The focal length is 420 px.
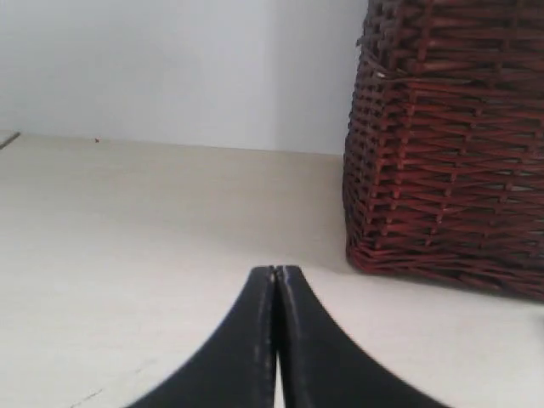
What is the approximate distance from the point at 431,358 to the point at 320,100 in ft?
1.256

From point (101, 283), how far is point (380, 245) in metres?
0.263

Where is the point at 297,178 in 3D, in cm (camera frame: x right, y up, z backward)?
(3.9, 1.0, -58.9)

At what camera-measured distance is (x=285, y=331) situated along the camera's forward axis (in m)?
0.088

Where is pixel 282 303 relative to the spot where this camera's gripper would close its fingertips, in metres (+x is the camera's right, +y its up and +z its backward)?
(0.001, 0.006, 0.026)

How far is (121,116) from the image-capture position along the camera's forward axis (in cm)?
63.2

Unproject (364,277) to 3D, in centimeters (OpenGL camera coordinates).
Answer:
(9.4, -9.3, -42.0)

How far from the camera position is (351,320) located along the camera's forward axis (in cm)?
37.1

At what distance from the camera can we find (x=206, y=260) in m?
0.426

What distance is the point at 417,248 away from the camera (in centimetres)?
39.5

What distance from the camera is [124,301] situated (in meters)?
0.373

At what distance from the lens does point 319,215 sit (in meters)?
0.511

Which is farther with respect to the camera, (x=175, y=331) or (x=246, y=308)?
(x=175, y=331)

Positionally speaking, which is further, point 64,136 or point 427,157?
point 64,136

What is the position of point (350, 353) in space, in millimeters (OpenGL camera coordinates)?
(14, -29, -73)

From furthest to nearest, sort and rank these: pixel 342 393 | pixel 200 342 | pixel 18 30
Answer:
pixel 18 30, pixel 200 342, pixel 342 393

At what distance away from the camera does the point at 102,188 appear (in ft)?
1.741

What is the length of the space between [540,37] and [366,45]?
146 mm

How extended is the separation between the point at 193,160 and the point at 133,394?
14.37 inches

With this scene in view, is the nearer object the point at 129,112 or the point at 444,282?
the point at 444,282

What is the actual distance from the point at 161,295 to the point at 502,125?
12.44 inches

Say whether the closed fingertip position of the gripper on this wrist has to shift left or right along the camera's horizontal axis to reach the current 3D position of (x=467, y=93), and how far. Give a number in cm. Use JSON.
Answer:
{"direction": "right", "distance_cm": 14.2}

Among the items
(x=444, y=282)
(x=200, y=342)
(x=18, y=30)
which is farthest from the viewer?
(x=18, y=30)

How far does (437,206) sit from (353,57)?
29.0cm

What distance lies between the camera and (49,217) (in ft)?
1.544

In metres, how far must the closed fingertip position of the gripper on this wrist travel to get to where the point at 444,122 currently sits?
0.256

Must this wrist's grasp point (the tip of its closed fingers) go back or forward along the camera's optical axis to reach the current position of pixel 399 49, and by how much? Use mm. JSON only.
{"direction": "forward", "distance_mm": 187}
